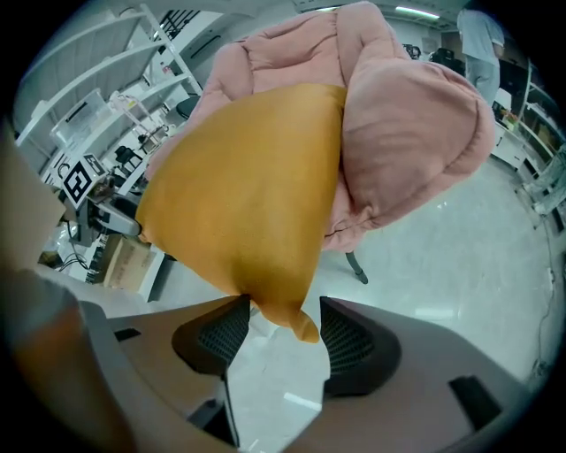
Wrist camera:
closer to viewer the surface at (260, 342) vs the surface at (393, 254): the surface at (260, 342)
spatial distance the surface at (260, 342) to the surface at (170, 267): 958 millimeters
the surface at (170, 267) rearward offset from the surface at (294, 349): 464 millimeters
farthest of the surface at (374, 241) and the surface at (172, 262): the surface at (172, 262)
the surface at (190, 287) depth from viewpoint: 794 millimeters
